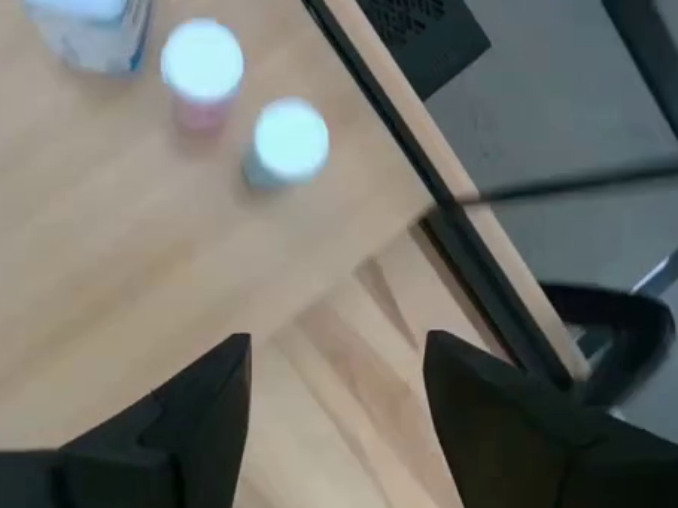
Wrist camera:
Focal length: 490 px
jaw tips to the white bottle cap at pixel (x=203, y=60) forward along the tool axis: 8.1 cm.
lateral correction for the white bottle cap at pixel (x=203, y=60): 4.1 cm to the left.
